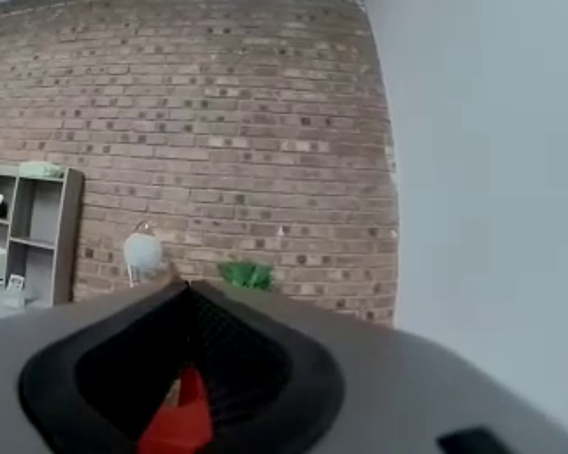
The spot at 304,202 is at a depth of 115.2 cm.
The spot at 28,256 is at a depth of 86.0 cm.
The depth of the spot at 318,49 is 117.2 cm.
Looking through the camera, the spot at 170,184 is about 101.9 cm away.
The range from the camera to the spot at 102,151 is 94.0 cm.
The real-world distance between the spot at 170,184 and the spot at 28,256 is approximately 77.9 cm.
From the look of it, the spot at 193,127 is 103.6 cm from the camera.
The segment joining the spot at 256,63 and the spot at 304,202 has a length of 68.0 cm.
